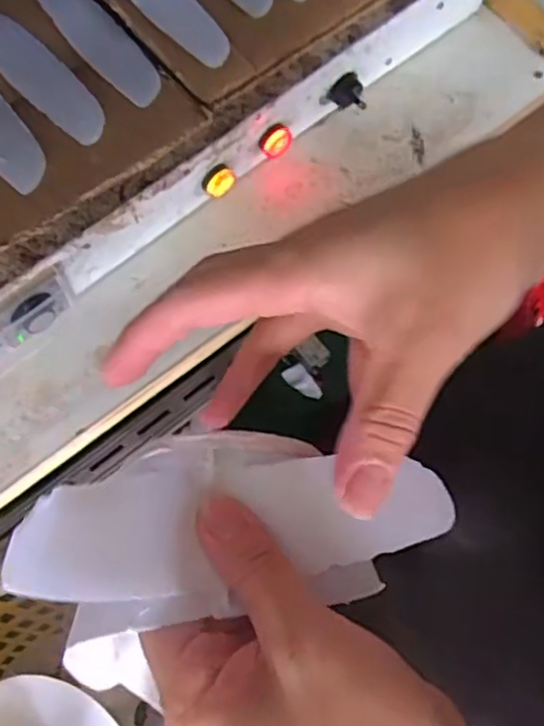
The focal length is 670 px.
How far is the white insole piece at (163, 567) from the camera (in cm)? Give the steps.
Edge pixels: (0, 576), (455, 507)
Physical size ~ 15.6 cm
Size in pixels = sqrt((455 - 0)**2 + (576 - 507)**2) = 460 px
Distance = focal length * physical size / size in pixels = 670 * 15.6 / 460 = 22.7 cm
